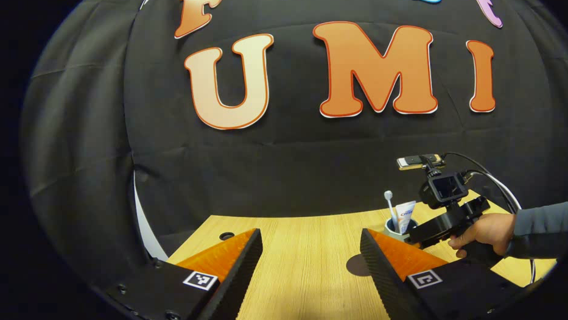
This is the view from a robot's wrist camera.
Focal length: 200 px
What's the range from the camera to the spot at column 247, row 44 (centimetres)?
50.3

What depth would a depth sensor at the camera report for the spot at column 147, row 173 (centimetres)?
69.0

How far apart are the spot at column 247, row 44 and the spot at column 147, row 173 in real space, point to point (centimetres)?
69.3

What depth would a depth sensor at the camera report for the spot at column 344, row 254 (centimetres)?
48.4

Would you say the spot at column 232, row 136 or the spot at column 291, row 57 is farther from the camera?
spot at column 232, row 136

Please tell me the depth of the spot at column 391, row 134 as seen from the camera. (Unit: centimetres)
53.2

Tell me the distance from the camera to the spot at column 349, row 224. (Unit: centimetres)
62.5

